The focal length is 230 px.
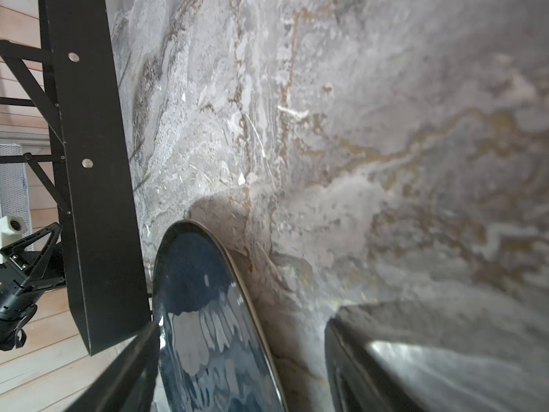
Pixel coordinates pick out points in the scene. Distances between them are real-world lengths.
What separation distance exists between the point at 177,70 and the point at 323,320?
0.181 metres

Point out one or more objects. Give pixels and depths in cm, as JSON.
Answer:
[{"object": "round black glazed plate", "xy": [210, 320], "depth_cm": 14.6}]

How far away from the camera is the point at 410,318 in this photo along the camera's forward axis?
3.20 inches

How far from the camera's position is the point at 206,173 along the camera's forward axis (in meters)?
0.153

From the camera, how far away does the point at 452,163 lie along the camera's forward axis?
0.070 m

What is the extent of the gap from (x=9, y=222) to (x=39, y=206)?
411 mm

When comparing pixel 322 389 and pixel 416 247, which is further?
pixel 322 389

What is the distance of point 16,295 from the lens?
29.0 cm

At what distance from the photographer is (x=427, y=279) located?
0.077m

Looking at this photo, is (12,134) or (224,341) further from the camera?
(12,134)

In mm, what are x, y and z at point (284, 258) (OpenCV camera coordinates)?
(4, 24, 114)

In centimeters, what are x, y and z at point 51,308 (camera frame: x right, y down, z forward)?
(-65.6, 28.5, 59.3)

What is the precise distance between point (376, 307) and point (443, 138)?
0.055 metres

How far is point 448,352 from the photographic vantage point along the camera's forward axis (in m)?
0.076

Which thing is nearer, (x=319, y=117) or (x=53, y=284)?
(x=319, y=117)

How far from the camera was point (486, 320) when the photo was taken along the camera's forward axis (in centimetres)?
7.0

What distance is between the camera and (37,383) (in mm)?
540
